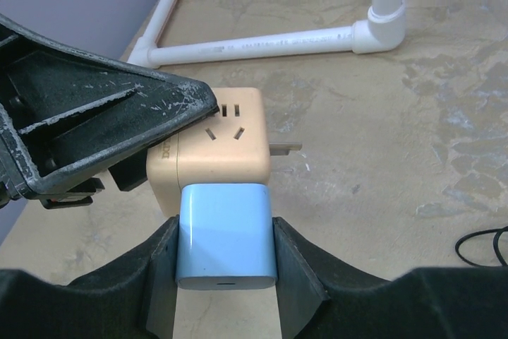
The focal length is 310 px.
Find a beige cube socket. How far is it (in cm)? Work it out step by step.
Pixel: (216, 153)
Opposite edges: (146, 168), (266, 127)
Size in the image = √((266 - 146)² + (168 - 127)²) = 127 px
Real size ≈ 6.1 cm
Depth = focal length · real size / size in the image = 310 · 6.1 / 127 = 14.9 cm
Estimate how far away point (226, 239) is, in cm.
12.7
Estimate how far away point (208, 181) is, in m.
0.142
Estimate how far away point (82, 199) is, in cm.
18.0
